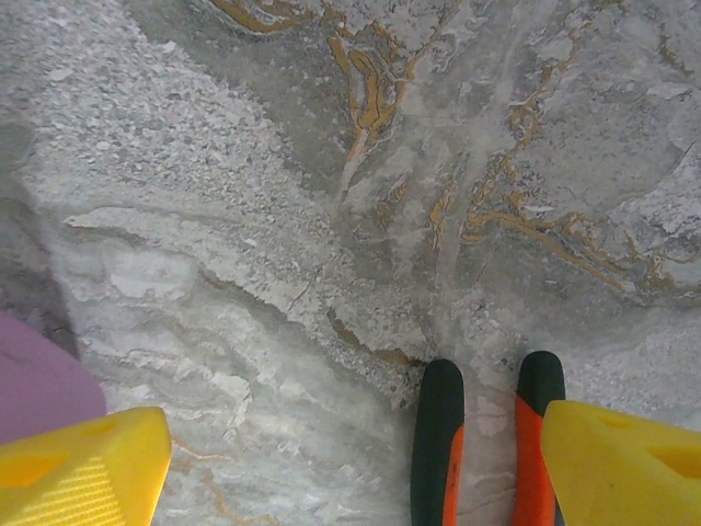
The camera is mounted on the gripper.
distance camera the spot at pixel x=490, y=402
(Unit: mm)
About 153 millimeters from the camera.
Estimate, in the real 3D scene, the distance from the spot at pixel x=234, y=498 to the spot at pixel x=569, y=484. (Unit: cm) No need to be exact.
Somewhere around 11 centimeters.
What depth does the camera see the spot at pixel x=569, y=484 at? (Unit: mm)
Roughly 84 millimeters.
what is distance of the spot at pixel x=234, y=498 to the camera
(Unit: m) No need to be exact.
The camera is 0.14 meters from the spot at pixel x=234, y=498.
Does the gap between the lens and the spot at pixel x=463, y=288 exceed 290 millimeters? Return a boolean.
False
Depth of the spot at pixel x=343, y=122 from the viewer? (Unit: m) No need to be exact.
Somewhere near 0.13 meters.
